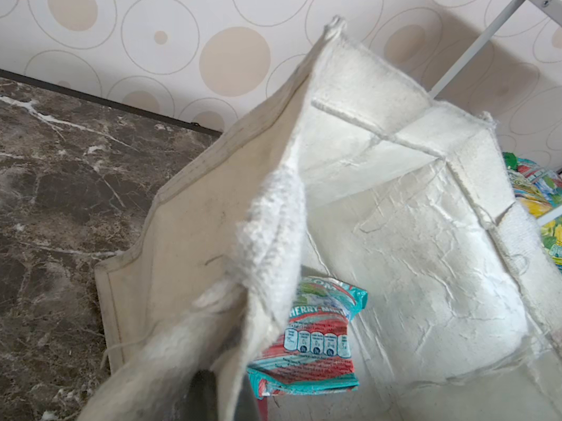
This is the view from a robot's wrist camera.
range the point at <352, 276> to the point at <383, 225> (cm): 5.8
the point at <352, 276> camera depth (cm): 33.3
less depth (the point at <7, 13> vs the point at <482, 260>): point at <482, 260>
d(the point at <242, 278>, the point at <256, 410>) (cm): 2.6
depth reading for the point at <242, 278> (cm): 8.3
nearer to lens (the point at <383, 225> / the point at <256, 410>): point at <256, 410>
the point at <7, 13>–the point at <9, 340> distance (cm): 36.5
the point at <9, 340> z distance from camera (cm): 26.3
